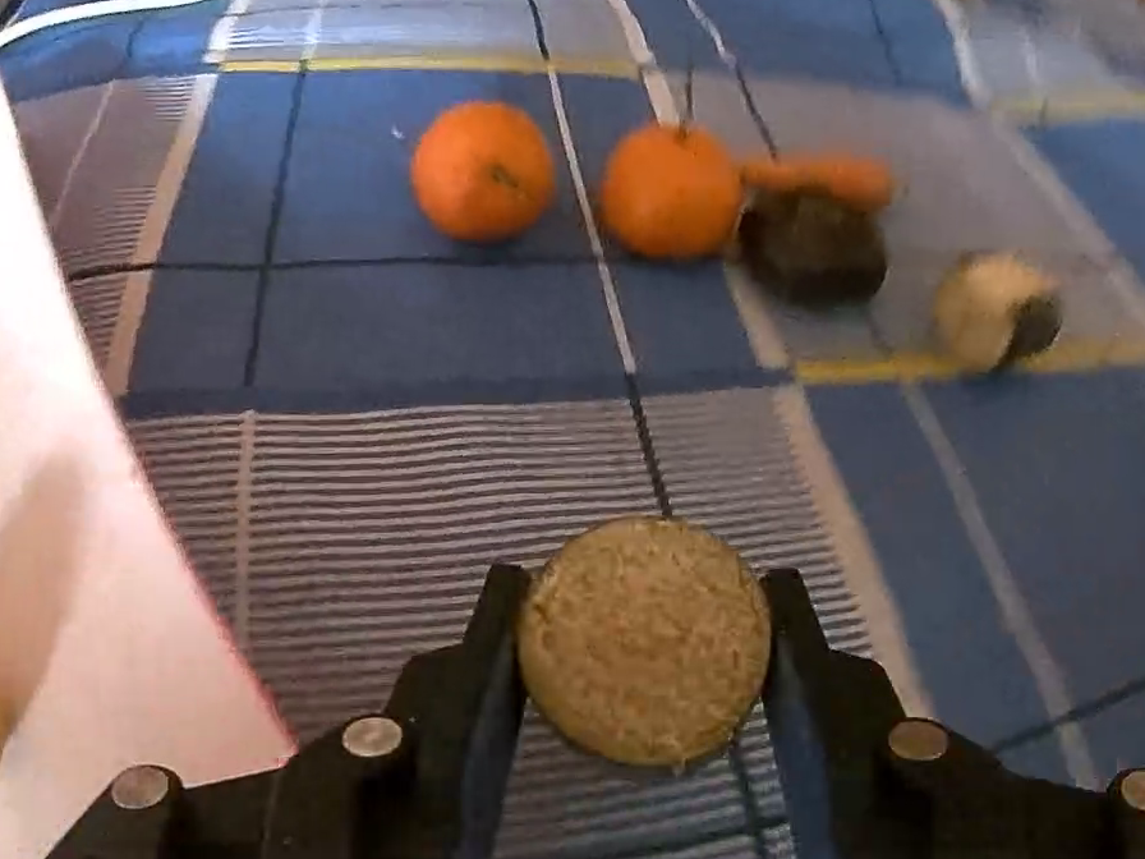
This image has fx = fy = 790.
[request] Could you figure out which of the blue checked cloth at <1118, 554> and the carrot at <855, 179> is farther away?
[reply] The carrot.
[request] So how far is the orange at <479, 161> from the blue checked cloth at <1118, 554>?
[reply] 20.7 cm.
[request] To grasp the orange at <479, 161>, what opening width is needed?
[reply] 3.9 cm.
